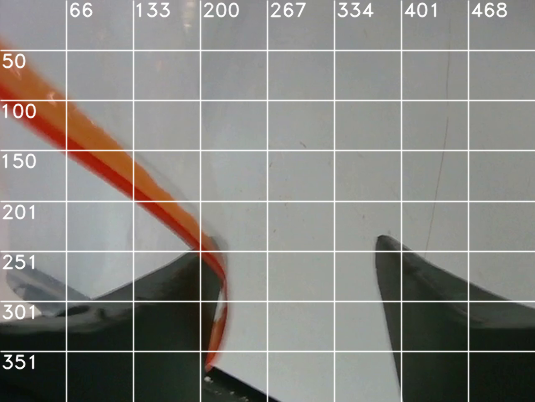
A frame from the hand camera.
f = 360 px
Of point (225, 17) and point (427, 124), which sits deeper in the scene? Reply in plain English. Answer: Farther: point (225, 17)
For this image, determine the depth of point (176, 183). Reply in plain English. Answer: About 40.6 centimetres.
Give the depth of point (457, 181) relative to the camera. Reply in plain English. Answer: Estimated at 25.9 centimetres.
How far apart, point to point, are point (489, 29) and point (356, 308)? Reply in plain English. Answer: Approximately 23.9 centimetres.
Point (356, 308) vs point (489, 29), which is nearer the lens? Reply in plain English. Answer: Closer: point (489, 29)
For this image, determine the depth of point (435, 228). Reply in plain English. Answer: Roughly 26.7 centimetres.
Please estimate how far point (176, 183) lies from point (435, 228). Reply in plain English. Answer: Close to 27.0 centimetres.
